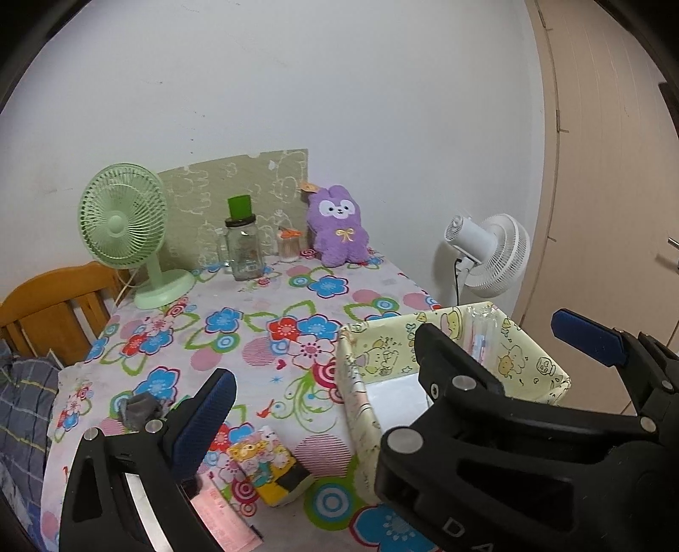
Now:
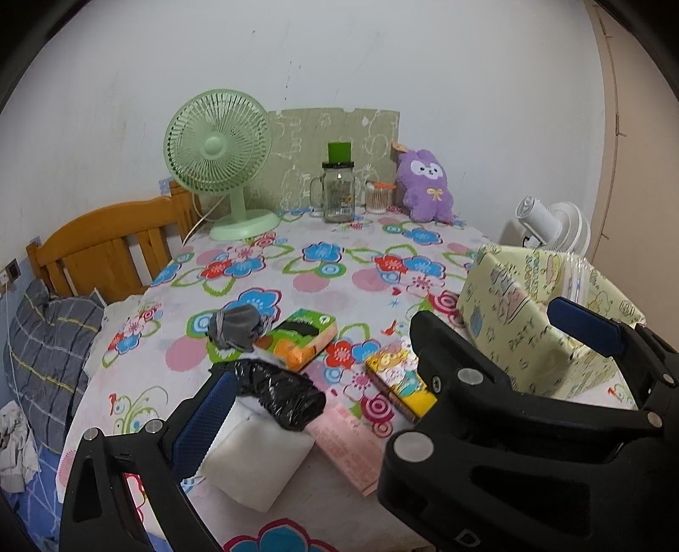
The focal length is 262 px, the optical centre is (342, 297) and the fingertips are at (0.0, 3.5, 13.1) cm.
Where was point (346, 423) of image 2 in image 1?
[215, 503]
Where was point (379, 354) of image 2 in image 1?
[241, 444]
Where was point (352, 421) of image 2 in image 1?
[219, 503]
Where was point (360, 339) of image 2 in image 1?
[237, 422]
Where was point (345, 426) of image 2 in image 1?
[214, 506]
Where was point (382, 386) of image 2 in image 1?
[244, 473]
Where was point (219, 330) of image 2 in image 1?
[124, 419]
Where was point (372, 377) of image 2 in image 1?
[238, 465]
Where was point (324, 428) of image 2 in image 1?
[200, 506]
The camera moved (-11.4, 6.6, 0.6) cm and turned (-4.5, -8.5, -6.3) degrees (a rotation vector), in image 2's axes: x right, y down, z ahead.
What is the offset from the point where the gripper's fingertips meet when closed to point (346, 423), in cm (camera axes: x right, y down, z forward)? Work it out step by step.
In image 1: (215, 503)
Lens distortion: too large to triangulate
Estimated depth ≈ 18.9 cm
Right of the camera ≈ 0.4 cm
Down from the camera ≈ 9.9 cm
From the fingertips = (right, down, depth) - fingertips = (0.4, 9.9, 18.9) - (0.0, 3.5, 13.1) = (0.4, 6.4, 5.8) cm
Between the fingers? no
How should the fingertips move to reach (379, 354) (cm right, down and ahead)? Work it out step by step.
In image 1: (241, 444)
Lens distortion: too large to triangulate
Estimated depth ≈ 22.9 cm
Right of the camera = (x - centre x) · depth / focal length = (379 - 342) · 22.9 / 262 = 3.2 cm
Down from the camera = (y - centre y) · depth / focal length = (354 - 297) · 22.9 / 262 = 5.0 cm
From the fingertips = (right, down, depth) - fingertips = (3.2, 5.0, 22.9) - (0.0, 3.5, 13.1) = (3.2, 1.5, 9.8) cm
Between the fingers? no
